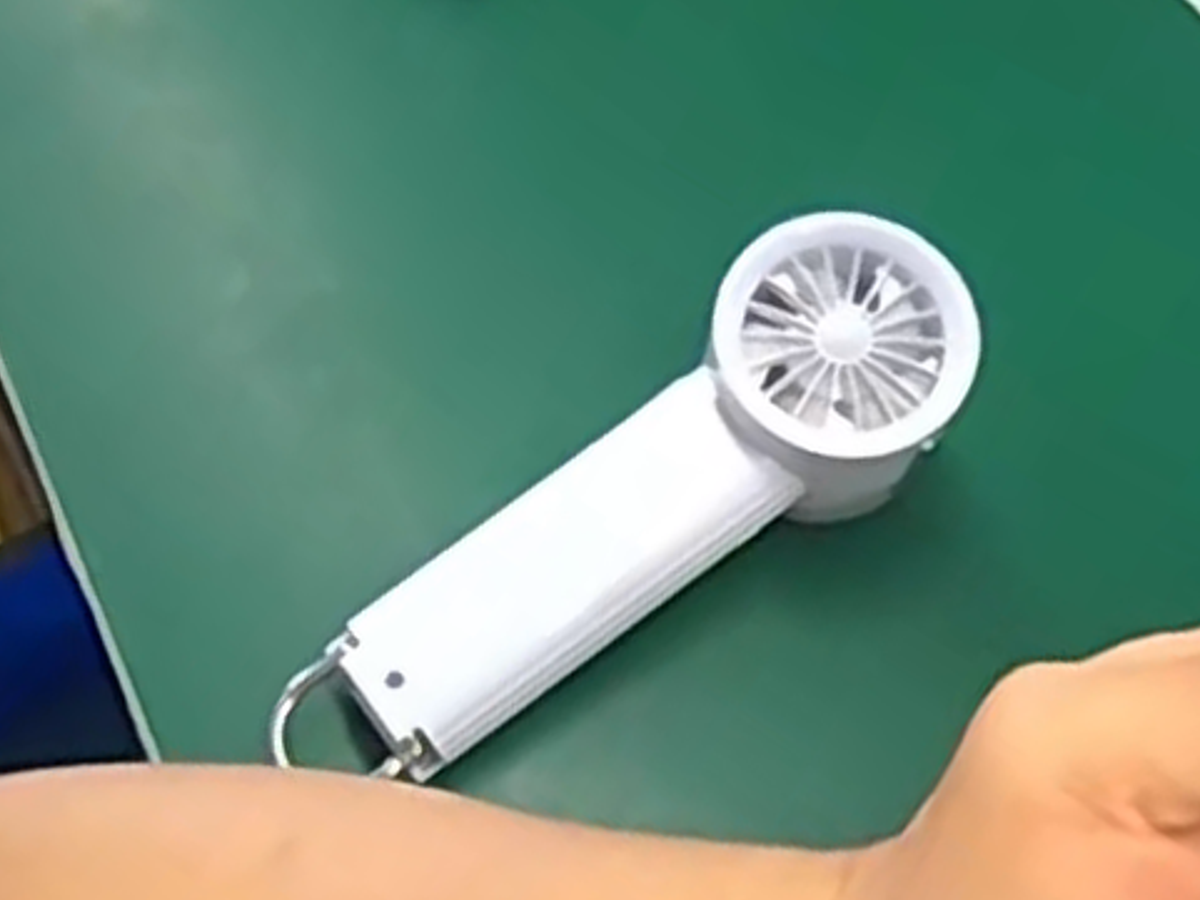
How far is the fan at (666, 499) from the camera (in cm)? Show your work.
Edge pixels: (379, 776), (939, 252)
Physical size ≈ 19.0 cm
Size in pixels = √((939 - 379)² + (776 - 252)²) = 767 px
Focal length ≈ 1620 px
Distance = focal length × physical size / size in pixels = 1620 × 19.0 / 767 = 40.1 cm
